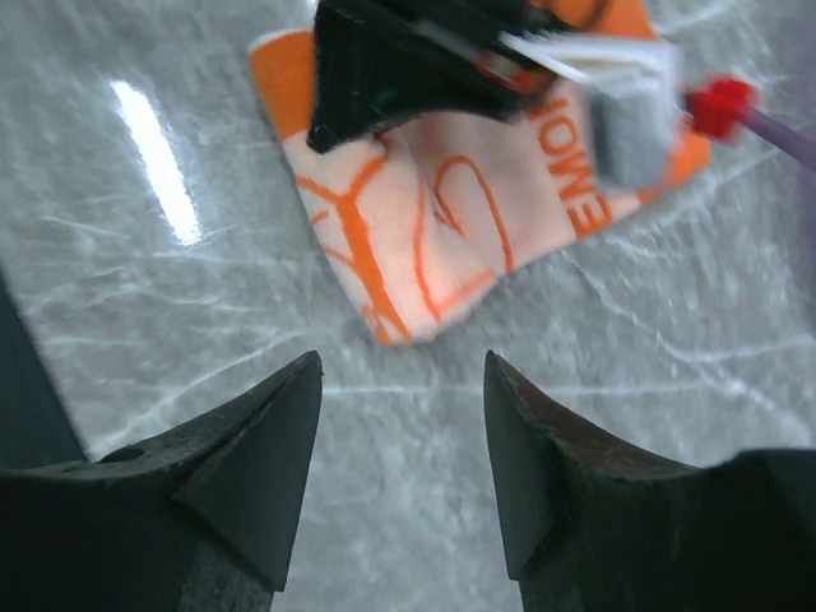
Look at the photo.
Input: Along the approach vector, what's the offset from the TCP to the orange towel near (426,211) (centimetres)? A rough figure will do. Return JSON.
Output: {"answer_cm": 13}
